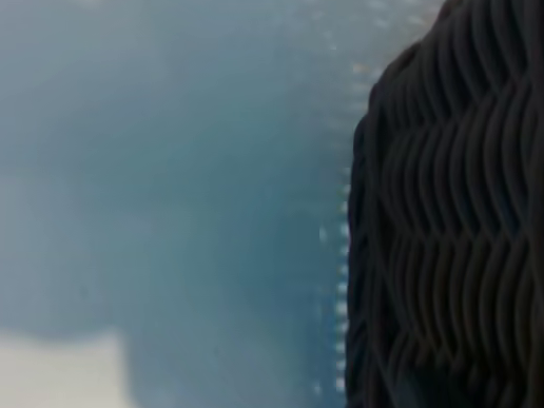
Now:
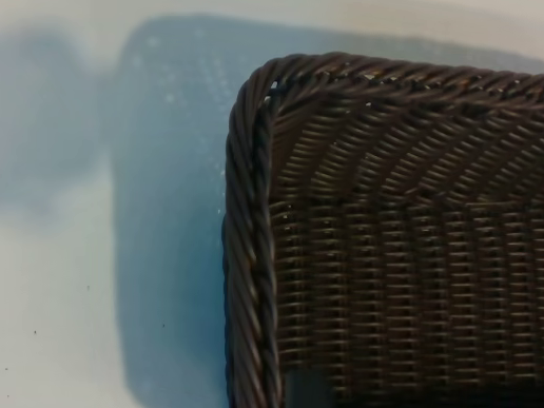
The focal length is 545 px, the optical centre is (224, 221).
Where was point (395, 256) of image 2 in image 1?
out of view
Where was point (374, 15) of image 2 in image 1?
out of view
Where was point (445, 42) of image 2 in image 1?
out of view
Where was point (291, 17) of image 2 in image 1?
out of view
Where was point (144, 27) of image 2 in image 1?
out of view
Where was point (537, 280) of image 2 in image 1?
out of view
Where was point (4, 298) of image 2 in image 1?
out of view
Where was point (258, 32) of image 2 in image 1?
out of view
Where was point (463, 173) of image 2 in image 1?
out of view
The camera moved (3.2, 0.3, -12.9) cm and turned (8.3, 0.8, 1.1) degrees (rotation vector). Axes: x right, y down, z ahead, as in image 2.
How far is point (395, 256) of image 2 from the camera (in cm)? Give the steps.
In image 1: out of view, so can't triangulate
Estimated depth ≈ 32.1 cm
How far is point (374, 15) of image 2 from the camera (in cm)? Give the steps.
In image 1: out of view, so can't triangulate
Estimated depth ≈ 37.4 cm
